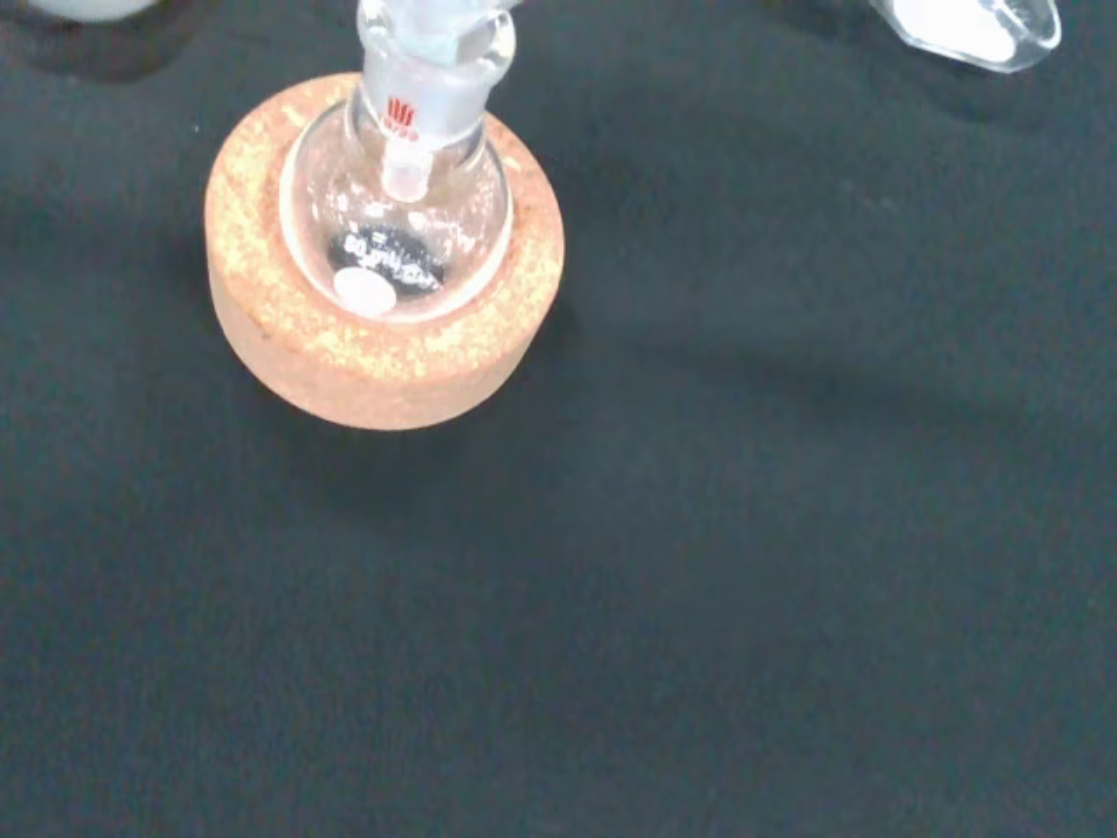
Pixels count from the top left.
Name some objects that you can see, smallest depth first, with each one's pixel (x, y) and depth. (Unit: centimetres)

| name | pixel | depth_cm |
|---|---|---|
| clear glass flask | [395, 203] | 21.5 |
| round cork stand | [335, 365] | 22.1 |
| white round object | [363, 292] | 22.3 |

